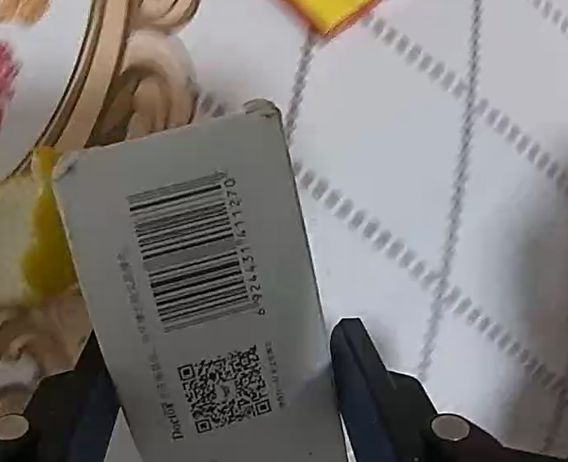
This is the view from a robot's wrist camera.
Query: The spot at pixel (418, 69) is how far from the camera, in inches? Return JSON.
Result: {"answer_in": 6.0}
Query: Pick the farther one: the spot at pixel (297, 251) or the spot at pixel (256, 93). Return JSON.
Result: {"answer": "spot at pixel (256, 93)"}
Query: How far is the spot at pixel (386, 3) from where the picture was taken, in inches? Return JSON.
Result: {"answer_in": 6.1}
Query: In three-dimensional space, how far apart are the spot at pixel (180, 385) and the spot at pixel (17, 291), in inches? Return JSON.
Result: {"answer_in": 2.7}
Query: At what distance from the camera does the spot at pixel (17, 291) appear, in inches? Return JSON.
Result: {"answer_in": 5.2}
